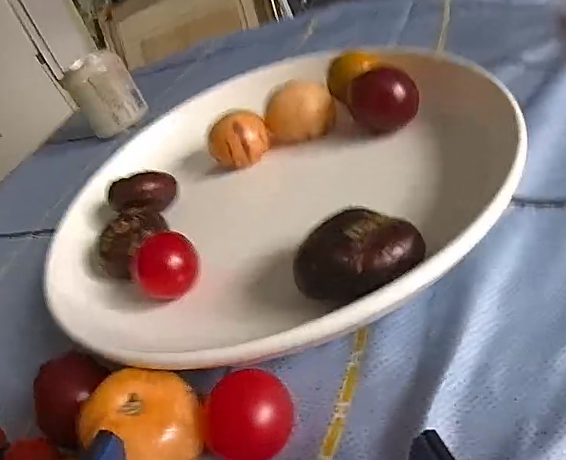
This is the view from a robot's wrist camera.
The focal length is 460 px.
The red tomato @ 248,415 lies at roughly 132 mm from the camera.
Of pixel 150,150 and pixel 19,225, the lower depth value goes to pixel 150,150.
From where the picture was taken, pixel 383,438 is about 135 mm away.
